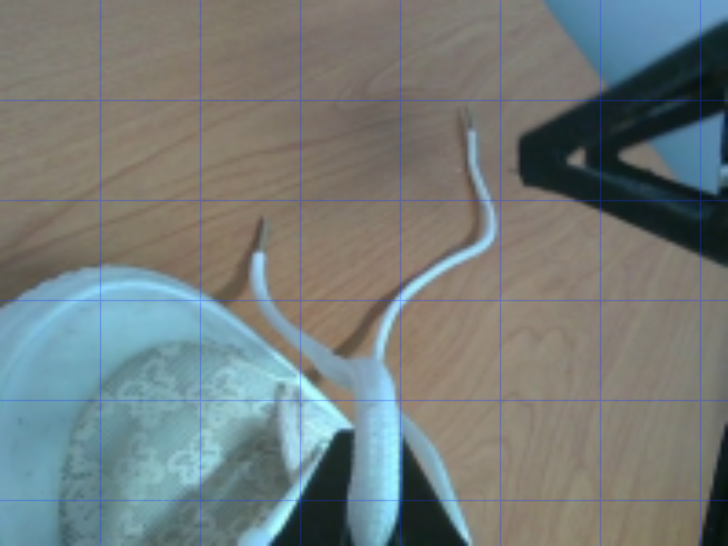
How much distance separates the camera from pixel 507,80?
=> 38.7 cm
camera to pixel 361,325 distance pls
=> 22.8 cm
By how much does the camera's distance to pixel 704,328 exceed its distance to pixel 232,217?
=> 18.2 cm
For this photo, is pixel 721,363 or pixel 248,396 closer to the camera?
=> pixel 248,396
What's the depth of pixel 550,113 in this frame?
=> 40.3 cm
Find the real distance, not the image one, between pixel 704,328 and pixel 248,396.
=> 39.0 cm
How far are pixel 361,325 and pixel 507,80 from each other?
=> 25.3 cm
